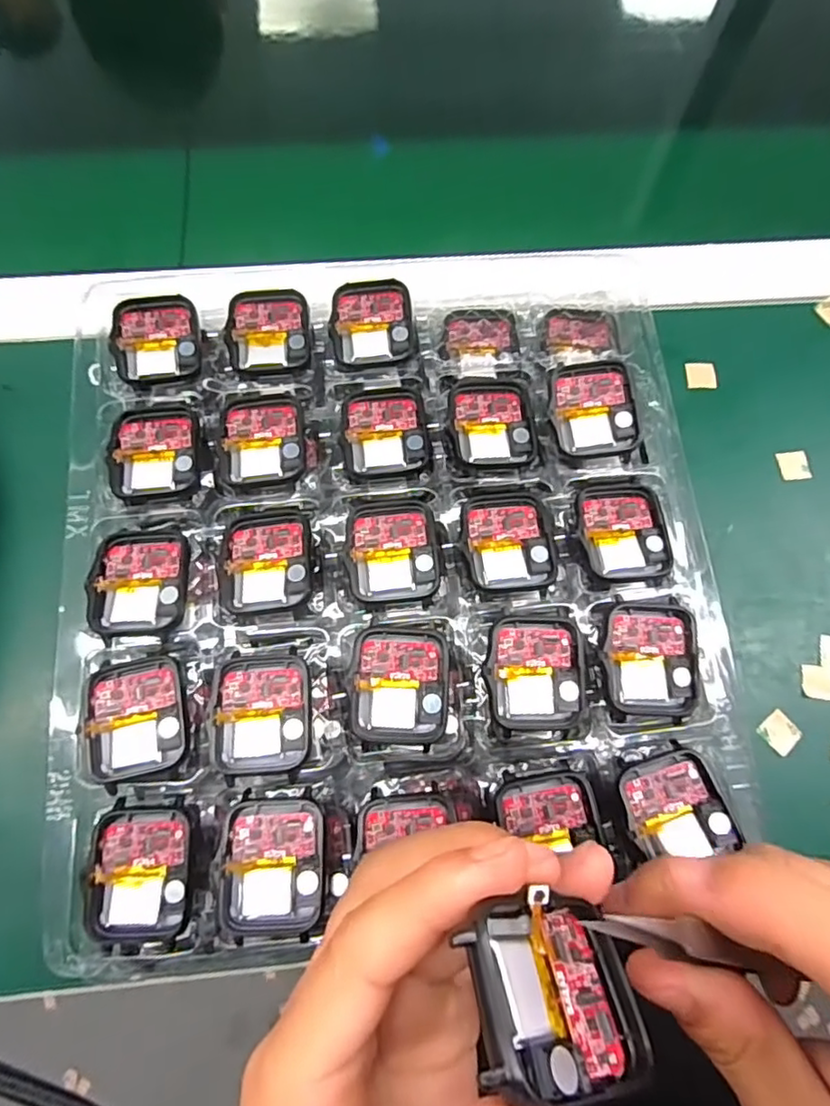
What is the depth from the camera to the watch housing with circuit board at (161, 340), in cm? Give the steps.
Edge pixels: (111, 340), (200, 340)
True size across the line of sight ≈ 4.1 cm
Size in pixels = 200 - 111 = 89 px
Focal length ≈ 590 px
Depth = focal length × true size / size in pixels = 590 × 4.1 / 89 = 27.2 cm
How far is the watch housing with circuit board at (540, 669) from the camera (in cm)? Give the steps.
Edge pixels: (535, 620), (535, 731)
True size across the line of sight ≈ 4.3 cm
Size in pixels = 731 - 620 = 111 px
Depth = focal length × true size / size in pixels = 590 × 4.3 / 111 = 22.9 cm
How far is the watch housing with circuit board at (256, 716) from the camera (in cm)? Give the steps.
Edge pixels: (262, 657), (261, 775)
True size across the line of sight ≈ 4.5 cm
Size in pixels = √((262 - 261)² + (775 - 657)²) = 118 px
Depth = focal length × true size / size in pixels = 590 × 4.5 / 118 = 22.5 cm
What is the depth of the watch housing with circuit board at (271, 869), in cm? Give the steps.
Edge pixels: (271, 799), (271, 938)
True size across the line of sight ≈ 5.0 cm
Size in pixels = 938 - 799 = 139 px
Depth = focal length × true size / size in pixels = 590 × 5.0 / 139 = 21.2 cm
